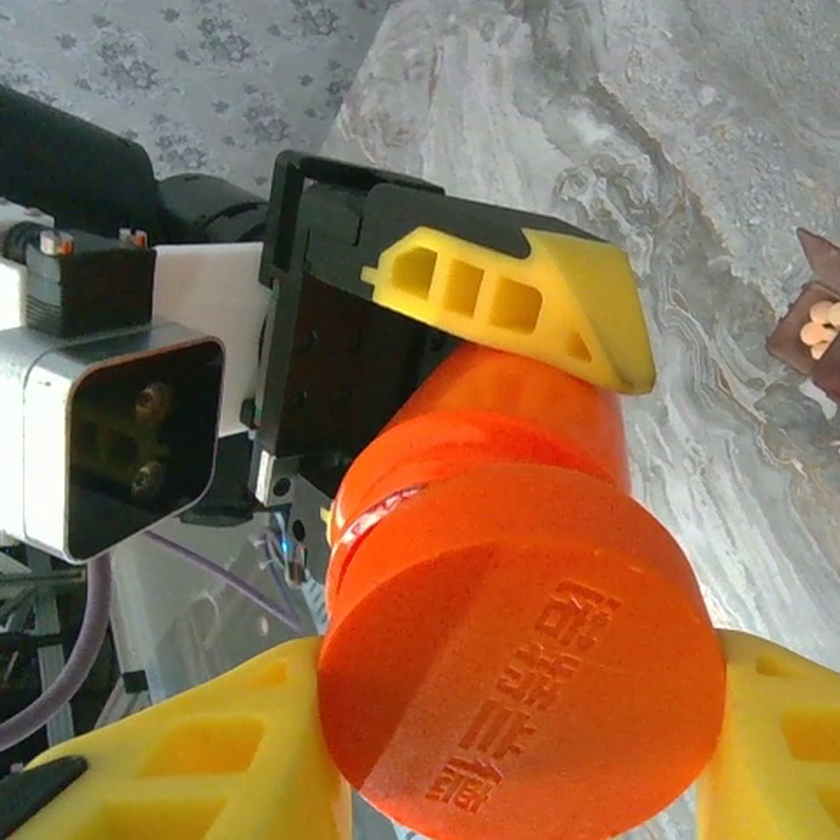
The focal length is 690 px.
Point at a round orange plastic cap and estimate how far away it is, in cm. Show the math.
Pixel: (522, 678)
Edges: (322, 652), (720, 652)
Span in the image = 720 - 322 = 398 px
True span ≈ 4.5 cm
Distance from the camera = focal length · true span / span in the image = 690 · 4.5 / 398 = 7.8 cm
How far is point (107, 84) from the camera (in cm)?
59.9
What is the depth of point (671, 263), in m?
0.38
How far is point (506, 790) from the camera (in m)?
0.08
